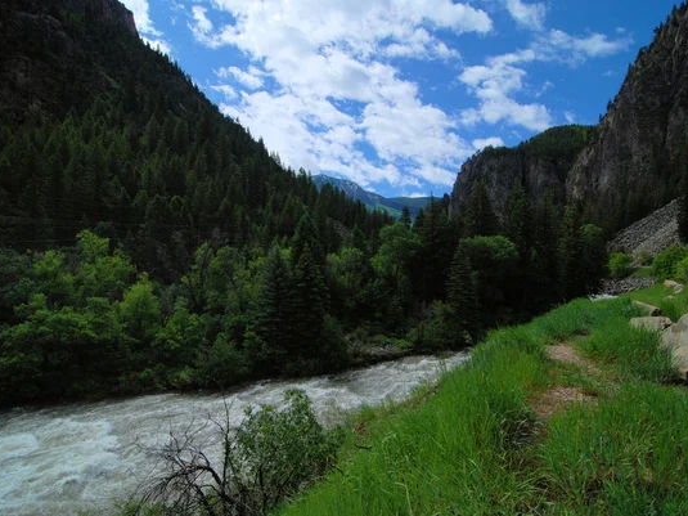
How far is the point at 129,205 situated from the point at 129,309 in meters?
39.2

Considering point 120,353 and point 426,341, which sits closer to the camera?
point 120,353

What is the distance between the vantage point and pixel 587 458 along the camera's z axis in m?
2.82

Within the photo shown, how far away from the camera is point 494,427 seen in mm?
3551

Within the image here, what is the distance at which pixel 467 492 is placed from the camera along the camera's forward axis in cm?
272

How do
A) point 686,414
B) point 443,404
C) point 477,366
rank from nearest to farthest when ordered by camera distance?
point 686,414 → point 443,404 → point 477,366

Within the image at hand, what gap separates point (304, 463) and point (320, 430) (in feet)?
5.63

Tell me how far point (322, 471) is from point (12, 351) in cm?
3504

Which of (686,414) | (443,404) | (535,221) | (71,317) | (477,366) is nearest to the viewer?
(686,414)

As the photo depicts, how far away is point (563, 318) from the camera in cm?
1100

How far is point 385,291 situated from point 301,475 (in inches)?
1841

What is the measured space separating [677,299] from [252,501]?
14.7 m

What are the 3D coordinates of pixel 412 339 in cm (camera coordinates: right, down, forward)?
(822, 986, 4523)

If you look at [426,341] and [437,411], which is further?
[426,341]

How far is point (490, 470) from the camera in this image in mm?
3105

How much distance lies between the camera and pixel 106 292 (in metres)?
44.0

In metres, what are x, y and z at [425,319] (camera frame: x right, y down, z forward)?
(10.70, 8.22, 49.51)

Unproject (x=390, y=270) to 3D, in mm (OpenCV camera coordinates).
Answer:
(6979, 1986, 56617)

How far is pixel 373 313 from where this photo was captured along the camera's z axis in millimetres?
52107

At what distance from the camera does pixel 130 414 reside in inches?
1029

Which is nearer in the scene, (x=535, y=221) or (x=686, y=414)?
(x=686, y=414)

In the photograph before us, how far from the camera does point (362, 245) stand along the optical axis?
72.8 m

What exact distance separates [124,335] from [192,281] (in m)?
16.6
